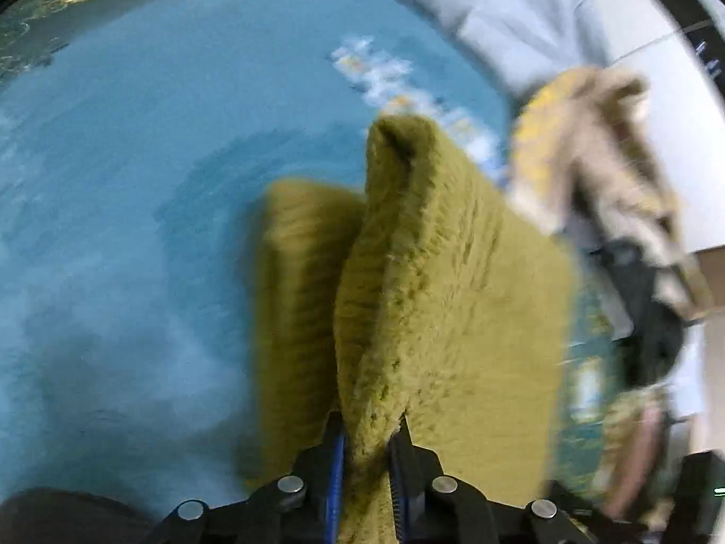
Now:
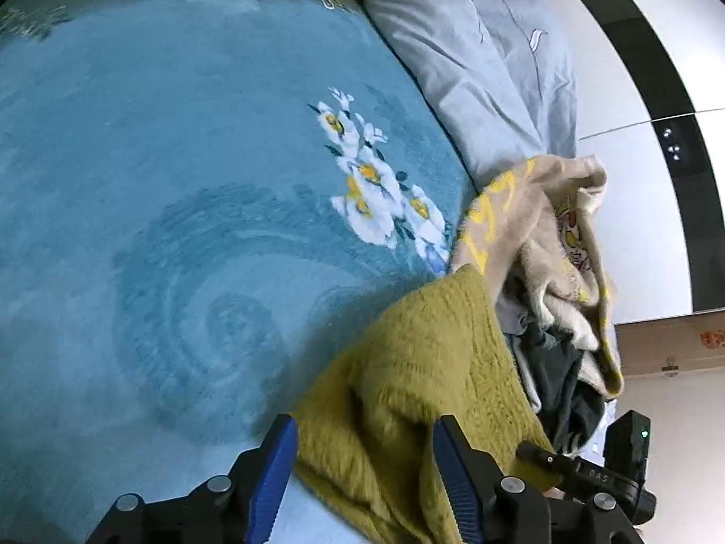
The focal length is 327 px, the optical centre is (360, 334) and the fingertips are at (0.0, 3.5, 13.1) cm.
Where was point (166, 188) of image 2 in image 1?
[194, 148]
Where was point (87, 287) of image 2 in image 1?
[134, 245]
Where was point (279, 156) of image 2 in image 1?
[302, 101]
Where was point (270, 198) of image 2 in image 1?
[302, 137]
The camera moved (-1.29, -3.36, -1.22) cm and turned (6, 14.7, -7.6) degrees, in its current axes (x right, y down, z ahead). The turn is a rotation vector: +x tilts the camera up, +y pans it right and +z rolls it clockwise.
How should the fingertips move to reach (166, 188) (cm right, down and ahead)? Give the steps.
Same point in image 1: (194, 148)
Lens distortion: too large to triangulate
Depth ≈ 17.5 cm
Right of the camera ≈ -13.0 cm
Down from the camera ≈ -9.8 cm
Offset = (right, down, depth) − fingertips = (-13.0, -9.8, 17.5) − (0.0, 3.5, 13.1) = (-13.0, -13.3, 4.4) cm
Would the fingertips close on that exact spot? no
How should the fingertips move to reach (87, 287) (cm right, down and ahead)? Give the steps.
Same point in image 1: (134, 245)
Lens distortion: too large to triangulate
Depth ≈ 13.9 cm
Right of the camera ≈ -15.9 cm
Down from the camera ≈ -2.7 cm
Offset = (right, down, depth) − fingertips = (-15.9, -2.7, 13.9) − (0.0, 3.5, 13.1) = (-15.9, -6.2, 0.8) cm
Would the fingertips close on that exact spot? no
